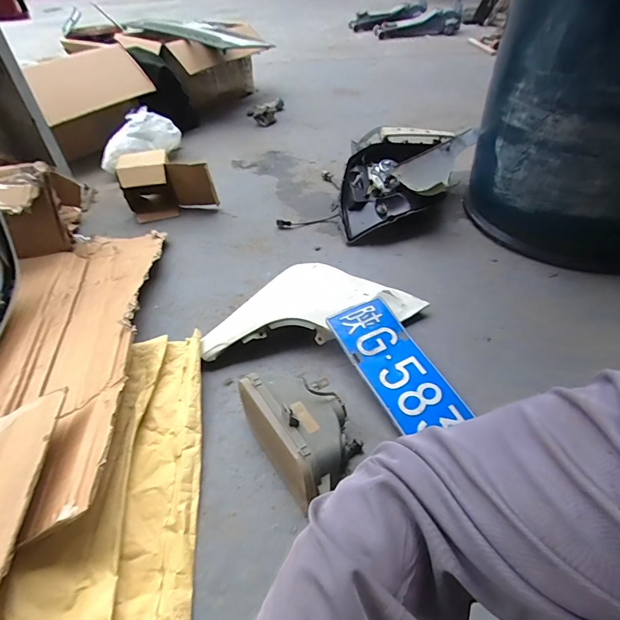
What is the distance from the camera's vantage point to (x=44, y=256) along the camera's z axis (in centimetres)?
104.0

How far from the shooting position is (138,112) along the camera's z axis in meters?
1.412

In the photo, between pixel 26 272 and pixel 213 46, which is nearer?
pixel 26 272

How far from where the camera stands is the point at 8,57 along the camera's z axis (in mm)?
1026

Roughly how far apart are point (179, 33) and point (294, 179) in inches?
42.99

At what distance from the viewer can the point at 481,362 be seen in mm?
759

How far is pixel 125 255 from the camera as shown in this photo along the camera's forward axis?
1.031 metres

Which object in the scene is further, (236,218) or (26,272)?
(236,218)

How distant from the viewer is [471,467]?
0.218 metres

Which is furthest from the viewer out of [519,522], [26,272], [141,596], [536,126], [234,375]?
[26,272]

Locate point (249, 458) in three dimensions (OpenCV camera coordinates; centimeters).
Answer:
(-10.0, 24.8, 63.0)

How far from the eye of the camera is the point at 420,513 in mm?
224

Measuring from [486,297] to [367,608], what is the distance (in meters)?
0.821

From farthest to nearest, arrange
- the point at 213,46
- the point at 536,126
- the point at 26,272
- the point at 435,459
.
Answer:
the point at 213,46 > the point at 26,272 > the point at 536,126 > the point at 435,459

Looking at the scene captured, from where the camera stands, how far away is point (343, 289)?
83.6 centimetres

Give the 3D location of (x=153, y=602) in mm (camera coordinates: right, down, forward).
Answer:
(-205, 381, 492)

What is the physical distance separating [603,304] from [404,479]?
896 mm

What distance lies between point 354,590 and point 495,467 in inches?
3.92

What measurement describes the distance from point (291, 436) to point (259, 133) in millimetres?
1537

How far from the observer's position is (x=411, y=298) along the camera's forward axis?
0.859 meters

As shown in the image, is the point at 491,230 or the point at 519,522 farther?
the point at 491,230

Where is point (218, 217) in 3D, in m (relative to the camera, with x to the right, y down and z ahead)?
(-0.294, -0.297, 1.206)

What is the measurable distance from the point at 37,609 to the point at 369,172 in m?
1.168
